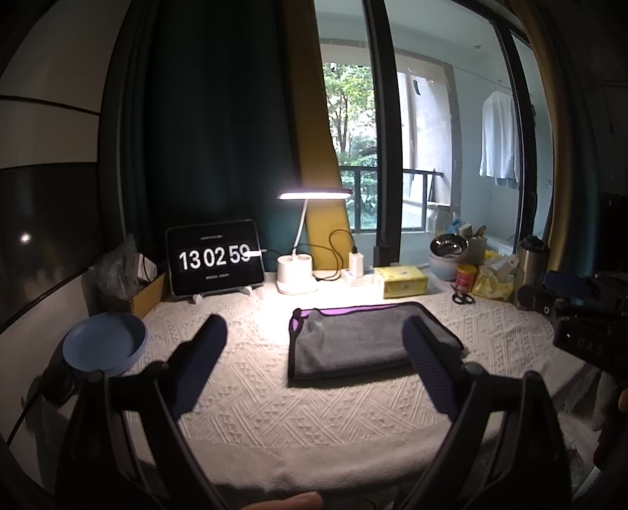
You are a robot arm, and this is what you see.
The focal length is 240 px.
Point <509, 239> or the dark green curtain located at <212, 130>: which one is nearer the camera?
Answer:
The dark green curtain located at <212, 130>
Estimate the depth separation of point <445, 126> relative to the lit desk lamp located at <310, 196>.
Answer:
153 cm
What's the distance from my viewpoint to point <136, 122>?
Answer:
46 cm
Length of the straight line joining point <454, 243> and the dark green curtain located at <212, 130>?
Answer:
76 cm
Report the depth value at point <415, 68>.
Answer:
182 cm
